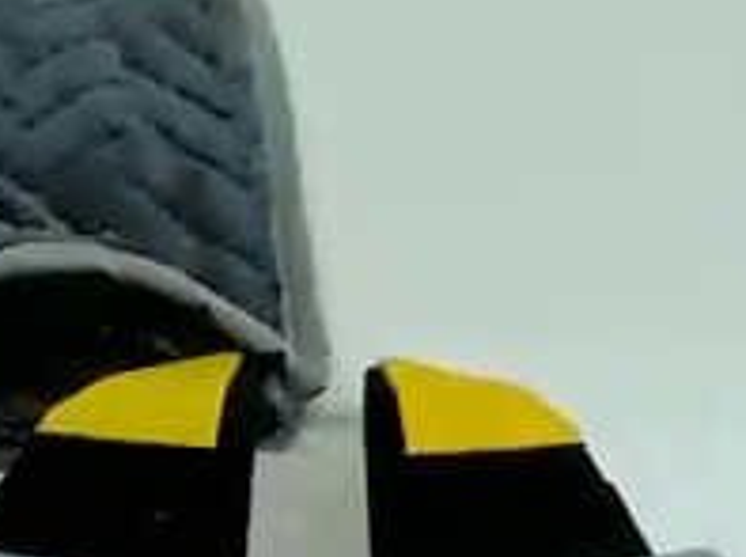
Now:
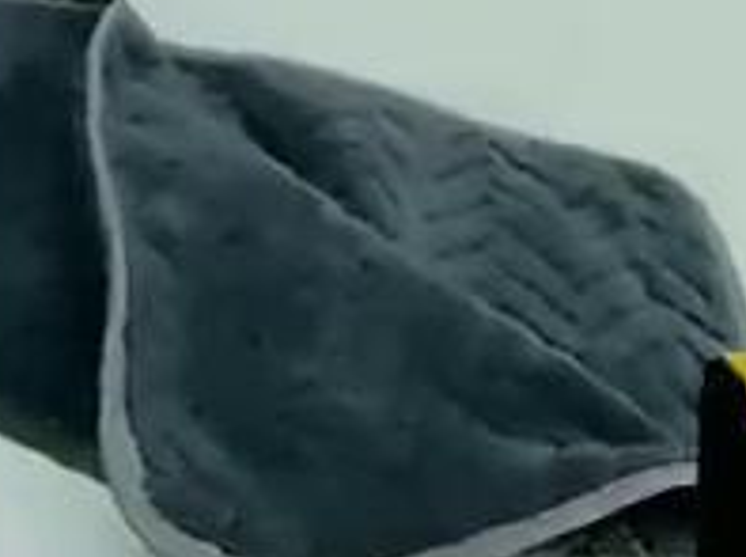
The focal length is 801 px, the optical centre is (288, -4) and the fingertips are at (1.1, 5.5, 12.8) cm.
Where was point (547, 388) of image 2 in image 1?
out of view
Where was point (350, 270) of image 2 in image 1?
out of view
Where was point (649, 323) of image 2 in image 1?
[113, 104]
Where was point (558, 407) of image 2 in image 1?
out of view
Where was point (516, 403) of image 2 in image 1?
out of view
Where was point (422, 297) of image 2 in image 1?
out of view
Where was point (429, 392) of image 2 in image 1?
out of view
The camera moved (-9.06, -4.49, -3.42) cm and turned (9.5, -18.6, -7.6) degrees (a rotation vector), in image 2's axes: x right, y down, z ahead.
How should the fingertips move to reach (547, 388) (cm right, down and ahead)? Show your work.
Match in image 1: out of view, so can't triangulate
Depth by eye ≈ 17.0 cm
Right of the camera ≈ 6.3 cm
Down from the camera ≈ 9.5 cm
Offset = (right, down, depth) - fingertips = (6.3, 9.5, 17.0) - (1.1, 5.5, 12.8) = (5.2, 4.0, 4.2) cm
Between the fingers? no
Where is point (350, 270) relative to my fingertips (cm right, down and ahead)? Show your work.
Match in image 1: out of view, so can't triangulate
Depth by eye ≈ 19.0 cm
Right of the camera ≈ 1.5 cm
Down from the camera ≈ 6.8 cm
Offset = (right, down, depth) - fingertips = (1.5, 6.8, 19.0) - (1.1, 5.5, 12.8) = (0.4, 1.3, 6.2) cm
Between the fingers? no
